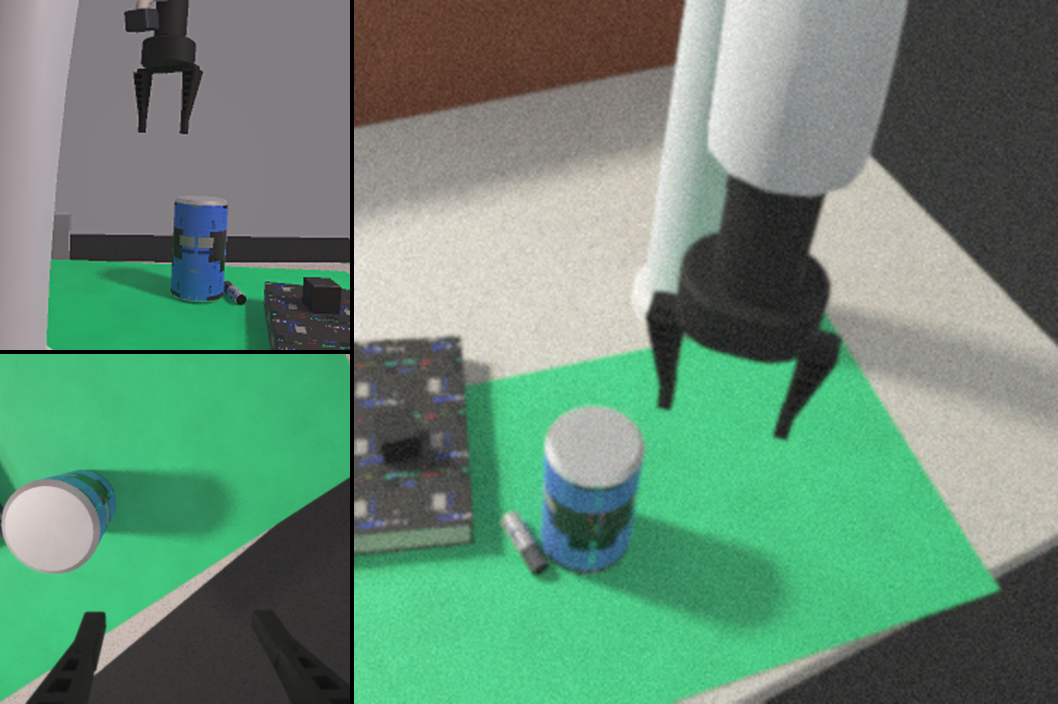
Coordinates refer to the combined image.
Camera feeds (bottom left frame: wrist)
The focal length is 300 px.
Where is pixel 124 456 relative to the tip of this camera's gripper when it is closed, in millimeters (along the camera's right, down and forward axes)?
(-53, -112, 176)

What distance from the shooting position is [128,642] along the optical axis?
1.177 ft

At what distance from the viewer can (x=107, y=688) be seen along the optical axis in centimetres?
136.6

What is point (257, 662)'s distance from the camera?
1.402 metres

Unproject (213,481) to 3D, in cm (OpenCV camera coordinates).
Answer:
(4.0, -4.9, 31.9)

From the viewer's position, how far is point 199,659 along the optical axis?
4.502ft

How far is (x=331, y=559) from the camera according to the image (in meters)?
1.308

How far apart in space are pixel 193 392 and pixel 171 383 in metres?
0.023

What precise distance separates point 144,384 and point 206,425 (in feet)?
0.237

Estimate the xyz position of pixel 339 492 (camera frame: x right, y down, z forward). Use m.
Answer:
(0.644, -0.146, 1.238)

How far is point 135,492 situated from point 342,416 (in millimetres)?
222

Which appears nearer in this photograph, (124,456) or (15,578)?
(124,456)

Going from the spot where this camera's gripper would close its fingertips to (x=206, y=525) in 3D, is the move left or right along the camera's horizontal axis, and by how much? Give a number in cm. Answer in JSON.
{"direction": "right", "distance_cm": 3.2}

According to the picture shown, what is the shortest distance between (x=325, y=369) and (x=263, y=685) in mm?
1460

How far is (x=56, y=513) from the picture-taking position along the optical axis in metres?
0.191

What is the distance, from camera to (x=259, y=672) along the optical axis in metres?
1.416

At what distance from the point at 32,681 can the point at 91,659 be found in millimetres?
335

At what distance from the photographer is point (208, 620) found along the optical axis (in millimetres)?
1327

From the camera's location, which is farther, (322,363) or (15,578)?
(15,578)

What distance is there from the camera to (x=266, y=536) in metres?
1.256

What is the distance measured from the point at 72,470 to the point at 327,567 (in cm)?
127.5

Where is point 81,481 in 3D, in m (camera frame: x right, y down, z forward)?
(-0.070, -0.036, 0.221)

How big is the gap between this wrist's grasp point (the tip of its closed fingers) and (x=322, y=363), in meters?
0.298
